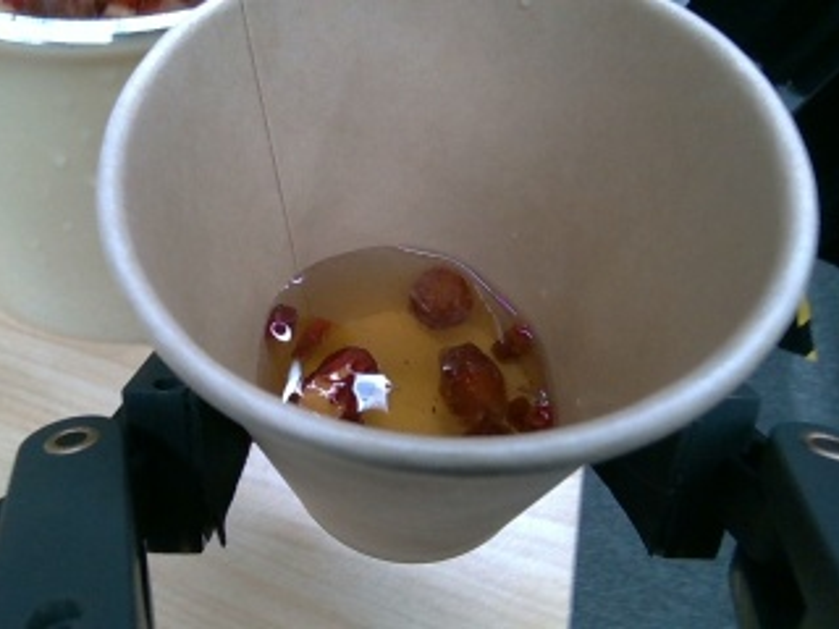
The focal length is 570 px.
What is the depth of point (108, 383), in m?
0.19
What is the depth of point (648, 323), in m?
0.08
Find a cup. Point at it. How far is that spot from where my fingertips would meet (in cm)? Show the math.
Where the fingertips would meet: at (410, 358), depth ≈ 11.2 cm
Cup: at (554, 140), depth ≈ 9.2 cm
Ahead = object depth − fingertip depth = 9.2 − 11.2 = -2.0 cm
Right of the fingertips ≈ 2.2 cm
Down from the fingertips ≈ -3.7 cm
Total distance = √(ahead² + right² + down²) = √((-2.0)² + 2.2² + (-3.7)²) = 4.7 cm
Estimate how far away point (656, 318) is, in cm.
7.8
